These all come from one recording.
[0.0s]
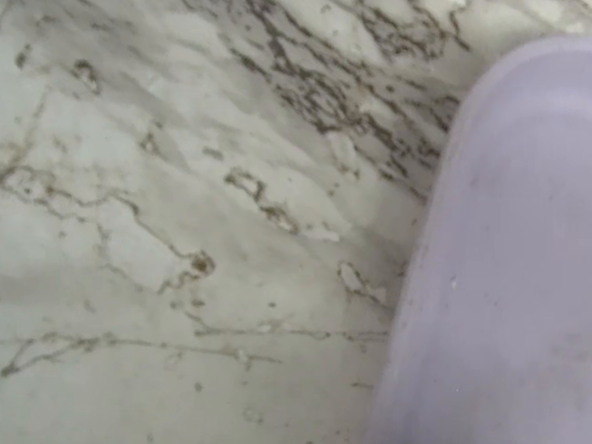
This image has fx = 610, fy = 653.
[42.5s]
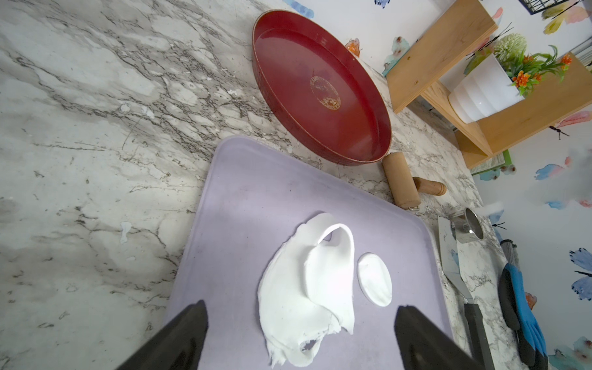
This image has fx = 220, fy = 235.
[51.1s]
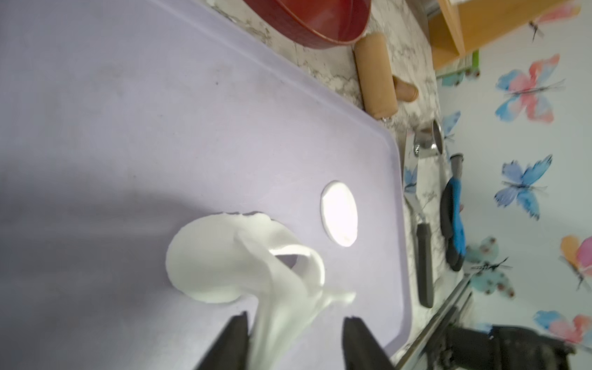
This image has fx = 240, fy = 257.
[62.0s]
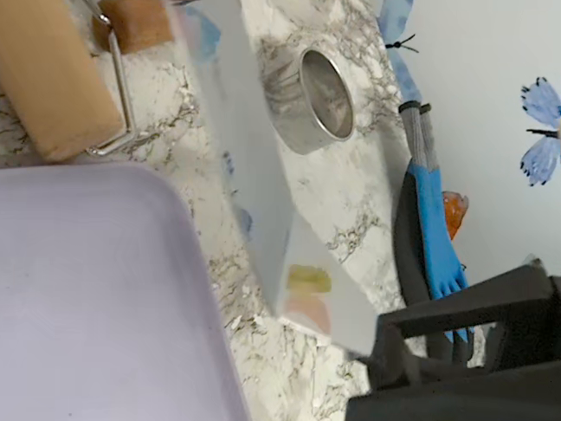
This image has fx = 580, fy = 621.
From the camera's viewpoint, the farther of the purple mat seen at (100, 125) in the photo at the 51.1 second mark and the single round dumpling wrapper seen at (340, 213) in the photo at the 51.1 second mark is the single round dumpling wrapper.
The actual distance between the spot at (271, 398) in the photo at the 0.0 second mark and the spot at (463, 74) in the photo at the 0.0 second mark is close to 7 cm.
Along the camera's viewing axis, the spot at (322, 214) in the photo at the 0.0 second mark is 12 cm out.
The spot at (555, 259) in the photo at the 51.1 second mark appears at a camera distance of 55 cm.
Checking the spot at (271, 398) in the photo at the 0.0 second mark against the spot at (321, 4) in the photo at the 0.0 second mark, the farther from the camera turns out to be the spot at (321, 4) in the photo at the 0.0 second mark.
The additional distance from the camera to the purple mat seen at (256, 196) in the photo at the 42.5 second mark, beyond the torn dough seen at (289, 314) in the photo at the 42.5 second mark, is 3 cm.
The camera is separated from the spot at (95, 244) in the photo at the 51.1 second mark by 11 cm.
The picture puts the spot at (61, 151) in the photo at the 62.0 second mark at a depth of 27 cm.
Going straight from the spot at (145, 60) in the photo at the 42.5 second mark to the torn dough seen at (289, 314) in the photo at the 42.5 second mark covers 29 cm.
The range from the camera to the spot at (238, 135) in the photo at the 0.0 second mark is 12 cm.
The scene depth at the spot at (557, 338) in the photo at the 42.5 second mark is 51 cm.
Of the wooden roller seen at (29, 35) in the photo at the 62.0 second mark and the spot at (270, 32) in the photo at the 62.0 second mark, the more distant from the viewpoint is the spot at (270, 32) in the photo at the 62.0 second mark.
